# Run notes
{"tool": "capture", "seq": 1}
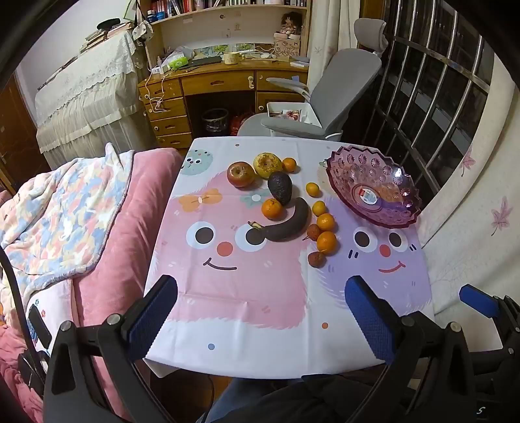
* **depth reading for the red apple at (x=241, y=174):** 459 mm
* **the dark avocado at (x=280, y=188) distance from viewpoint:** 437 mm
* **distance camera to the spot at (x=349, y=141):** 1031 mm
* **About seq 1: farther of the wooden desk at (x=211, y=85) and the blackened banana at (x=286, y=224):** the wooden desk
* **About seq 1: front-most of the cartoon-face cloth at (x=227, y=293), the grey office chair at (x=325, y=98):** the cartoon-face cloth
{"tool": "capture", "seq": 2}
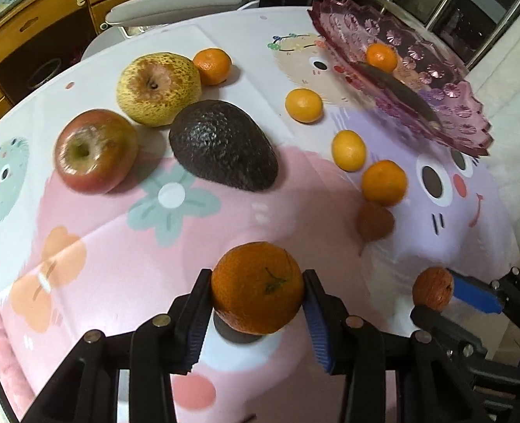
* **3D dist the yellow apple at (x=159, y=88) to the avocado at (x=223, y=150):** 79 mm
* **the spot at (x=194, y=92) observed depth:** 170 mm
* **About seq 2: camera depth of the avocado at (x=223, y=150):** 140 mm
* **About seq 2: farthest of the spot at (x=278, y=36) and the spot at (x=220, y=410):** the spot at (x=278, y=36)
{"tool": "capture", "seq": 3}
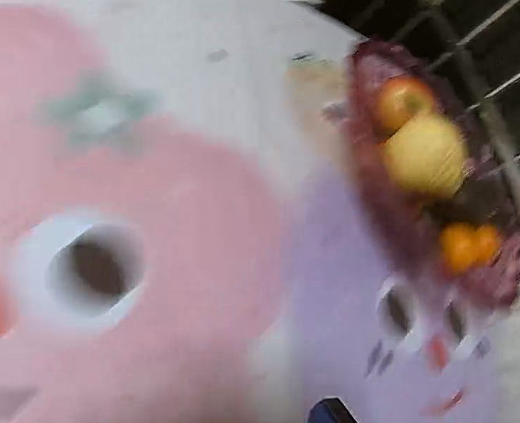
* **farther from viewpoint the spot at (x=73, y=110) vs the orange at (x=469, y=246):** the orange at (x=469, y=246)
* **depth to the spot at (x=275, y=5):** 464 mm
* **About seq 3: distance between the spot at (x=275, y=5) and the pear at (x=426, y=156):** 276 mm
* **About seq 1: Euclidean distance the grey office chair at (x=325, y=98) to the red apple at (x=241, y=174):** 656 mm
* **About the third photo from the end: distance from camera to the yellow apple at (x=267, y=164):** 479 mm
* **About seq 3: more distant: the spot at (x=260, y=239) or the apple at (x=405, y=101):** the apple at (x=405, y=101)
